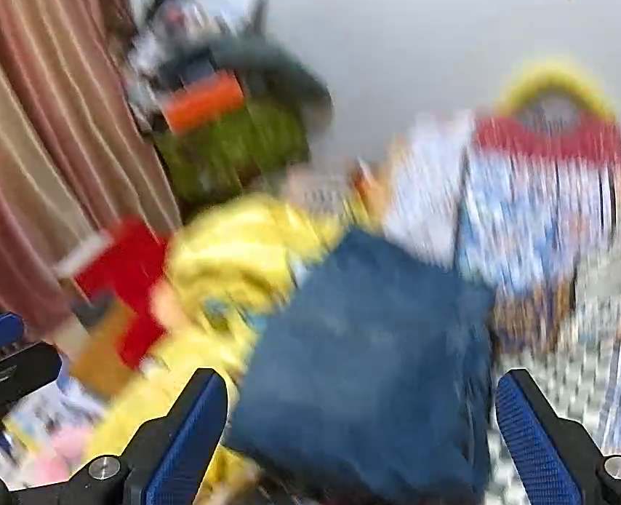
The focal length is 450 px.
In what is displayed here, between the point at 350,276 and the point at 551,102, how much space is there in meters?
1.133

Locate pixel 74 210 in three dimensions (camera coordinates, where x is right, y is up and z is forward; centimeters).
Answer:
(-91.2, 16.3, 155.3)

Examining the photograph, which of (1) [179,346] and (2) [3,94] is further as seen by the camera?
(2) [3,94]

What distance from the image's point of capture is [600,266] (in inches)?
16.36

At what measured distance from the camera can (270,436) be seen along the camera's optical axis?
0.341m

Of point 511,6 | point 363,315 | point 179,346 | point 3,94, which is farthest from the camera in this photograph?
point 3,94

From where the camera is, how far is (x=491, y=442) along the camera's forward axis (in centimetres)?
31.5

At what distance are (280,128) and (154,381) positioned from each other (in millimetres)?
1292

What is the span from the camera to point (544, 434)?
82 millimetres

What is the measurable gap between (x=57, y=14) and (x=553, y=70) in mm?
1760

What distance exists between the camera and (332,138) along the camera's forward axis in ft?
5.877

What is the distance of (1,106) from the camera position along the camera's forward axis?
4.202ft

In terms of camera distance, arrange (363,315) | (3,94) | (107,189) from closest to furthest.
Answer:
1. (363,315)
2. (3,94)
3. (107,189)

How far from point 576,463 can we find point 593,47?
1.382m

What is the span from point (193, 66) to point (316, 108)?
0.550 meters

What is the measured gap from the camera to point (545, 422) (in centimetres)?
8.6

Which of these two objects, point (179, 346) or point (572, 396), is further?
point (179, 346)

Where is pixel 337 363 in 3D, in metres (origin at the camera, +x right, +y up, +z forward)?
(0.023, -0.097, 0.384)

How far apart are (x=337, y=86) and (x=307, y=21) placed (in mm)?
281

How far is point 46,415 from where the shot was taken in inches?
28.88

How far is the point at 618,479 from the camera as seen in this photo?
0.062 metres

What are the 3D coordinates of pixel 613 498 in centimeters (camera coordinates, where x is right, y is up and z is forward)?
(5.5, -4.6, 6.0)

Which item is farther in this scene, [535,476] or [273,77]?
[273,77]
